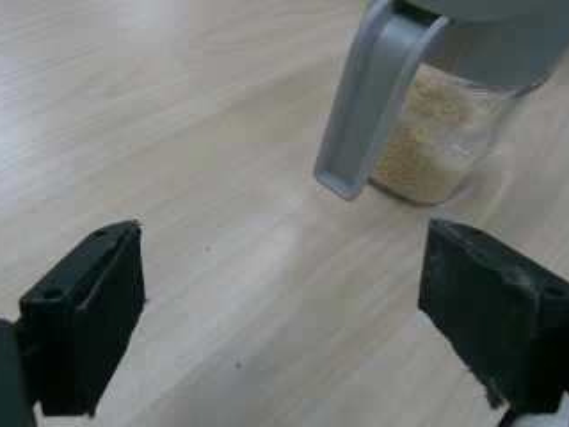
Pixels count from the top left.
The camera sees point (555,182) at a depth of 21.8 cm.
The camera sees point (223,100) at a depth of 22.8 cm.
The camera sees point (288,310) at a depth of 15.1 cm.
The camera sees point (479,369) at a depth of 8.0 cm.
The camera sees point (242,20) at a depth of 29.3 cm.
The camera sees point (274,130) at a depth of 21.7 cm.
